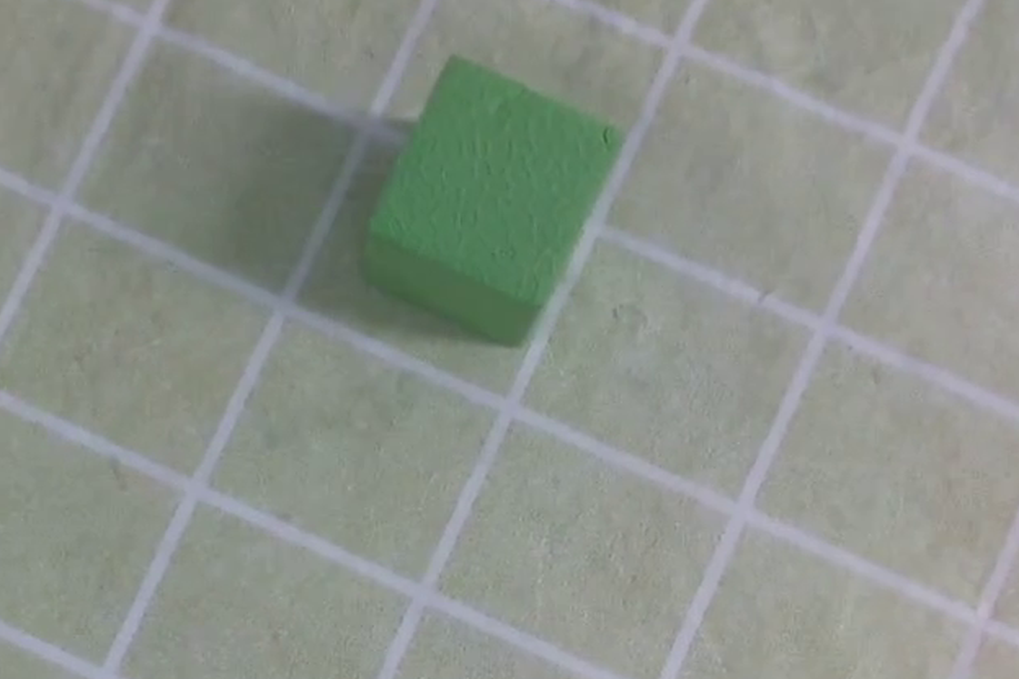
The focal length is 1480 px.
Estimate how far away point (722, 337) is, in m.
0.29
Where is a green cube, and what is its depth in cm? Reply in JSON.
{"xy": [493, 195], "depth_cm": 26.3}
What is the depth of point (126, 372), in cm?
29.6
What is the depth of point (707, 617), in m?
0.29
